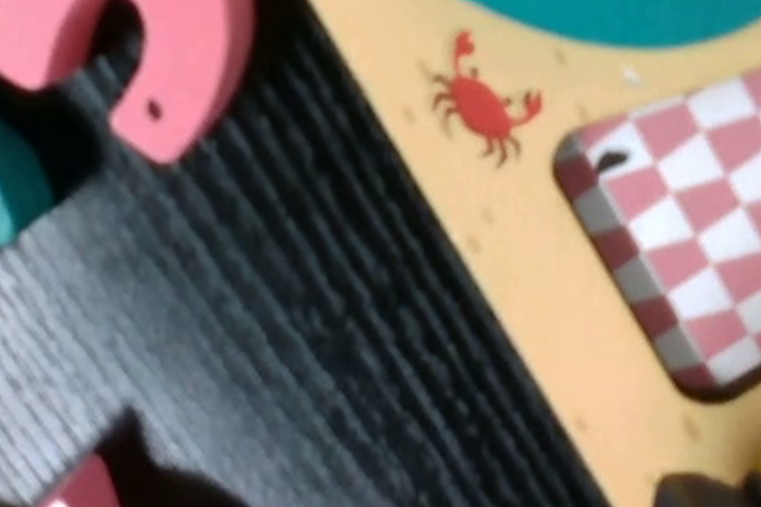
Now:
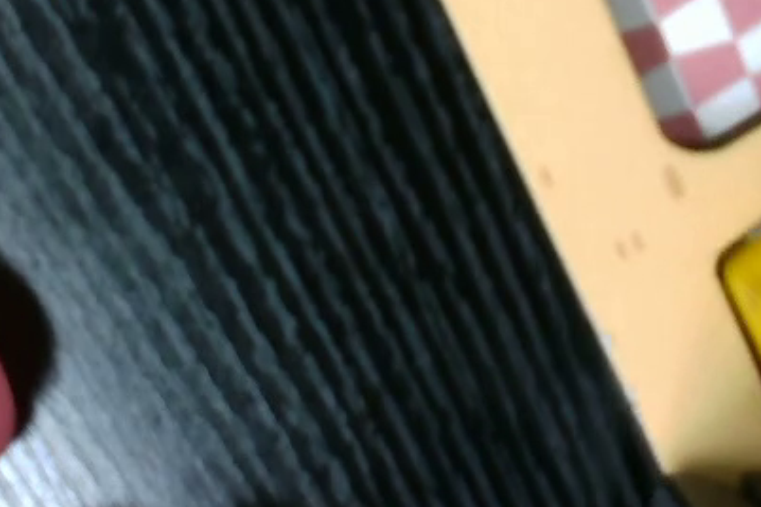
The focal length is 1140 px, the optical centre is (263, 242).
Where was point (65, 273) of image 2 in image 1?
out of view
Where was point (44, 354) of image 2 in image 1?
out of view
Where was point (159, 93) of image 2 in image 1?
[385, 389]
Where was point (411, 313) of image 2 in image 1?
out of view
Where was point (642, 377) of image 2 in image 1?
out of view
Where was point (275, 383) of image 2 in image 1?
out of view
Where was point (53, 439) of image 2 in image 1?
out of view
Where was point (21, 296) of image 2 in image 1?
out of view
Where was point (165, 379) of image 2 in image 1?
out of view
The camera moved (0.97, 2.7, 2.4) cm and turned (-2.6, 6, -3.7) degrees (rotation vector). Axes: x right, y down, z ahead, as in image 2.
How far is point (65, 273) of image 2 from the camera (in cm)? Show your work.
Same point in image 1: out of view, so can't triangulate
Estimated depth ≈ 12.5 cm
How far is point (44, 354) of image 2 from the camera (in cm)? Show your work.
Same point in image 1: out of view, so can't triangulate
Estimated depth ≈ 12.9 cm
